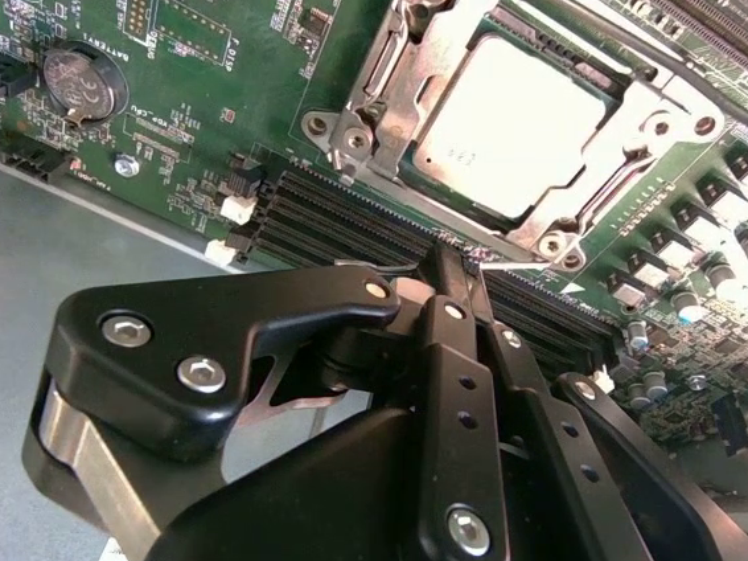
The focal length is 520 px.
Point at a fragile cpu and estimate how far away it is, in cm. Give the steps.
Pixel: (516, 121)
Endpoints: (474, 200), (551, 66)
Span in pixels = sqrt((551 - 474)^2 + (200 - 66)^2) = 155 px
Actual span ≈ 4.2 cm
Depth = focal length * actual span / span in pixels = 520 * 4.2 / 155 = 14.1 cm
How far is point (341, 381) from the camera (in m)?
0.112
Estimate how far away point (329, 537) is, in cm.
6.3
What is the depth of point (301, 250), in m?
0.188
